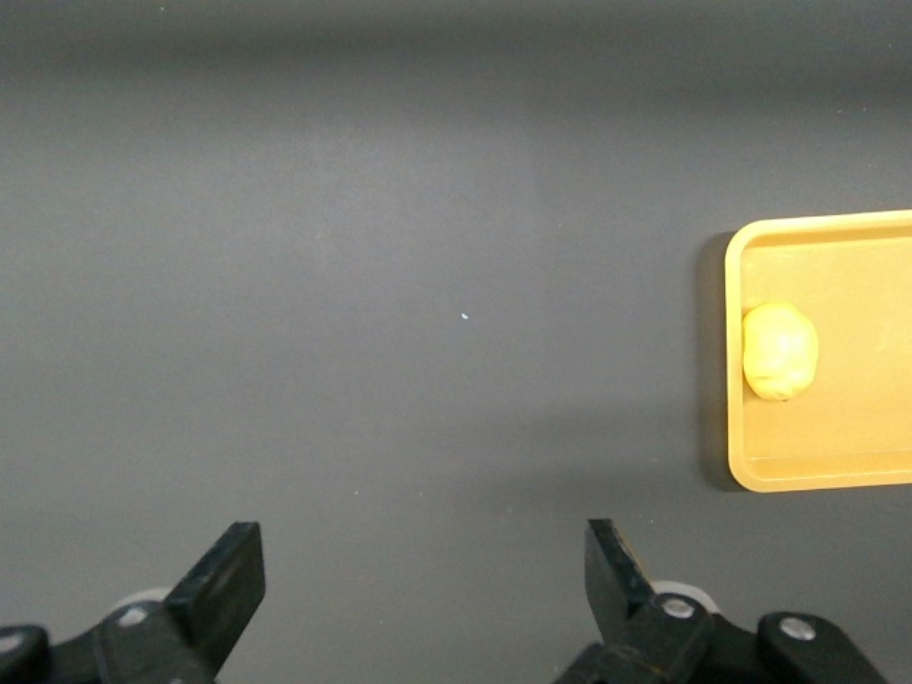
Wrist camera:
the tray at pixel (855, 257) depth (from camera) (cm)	53.6
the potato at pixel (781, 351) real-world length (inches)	3.6
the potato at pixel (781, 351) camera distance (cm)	49.9
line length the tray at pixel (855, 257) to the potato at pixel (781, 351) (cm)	13.7
